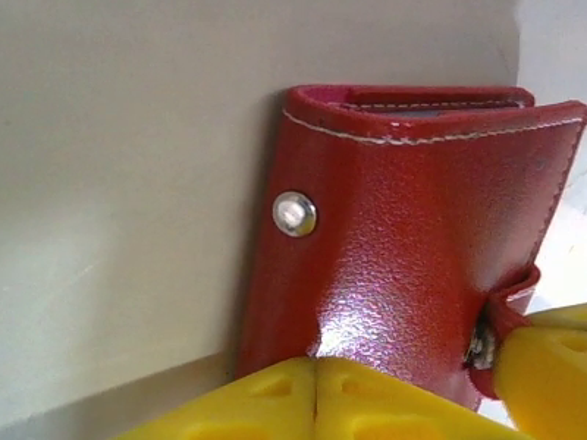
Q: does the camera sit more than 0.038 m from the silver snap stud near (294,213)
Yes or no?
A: Yes
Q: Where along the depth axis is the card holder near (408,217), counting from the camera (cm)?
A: 8.8 cm
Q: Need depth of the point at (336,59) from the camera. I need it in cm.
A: 8.4 cm
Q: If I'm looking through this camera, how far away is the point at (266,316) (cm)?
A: 9.0 cm
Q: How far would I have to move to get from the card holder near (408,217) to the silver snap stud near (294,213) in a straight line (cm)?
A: 1.9 cm
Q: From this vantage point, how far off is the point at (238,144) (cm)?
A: 8.0 cm
